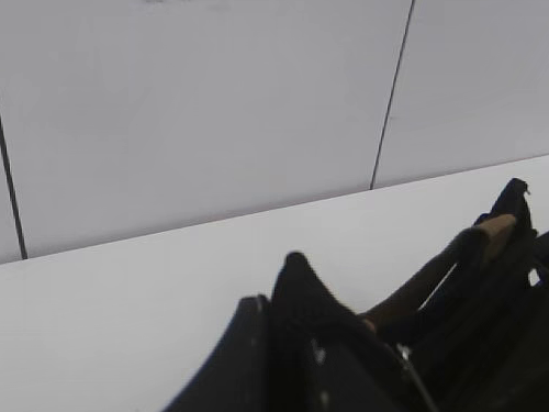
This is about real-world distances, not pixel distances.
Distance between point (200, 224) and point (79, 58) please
7.2 inches
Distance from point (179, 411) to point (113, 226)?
16.7 inches
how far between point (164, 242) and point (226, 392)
16.0 inches
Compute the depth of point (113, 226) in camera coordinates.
18.9 inches
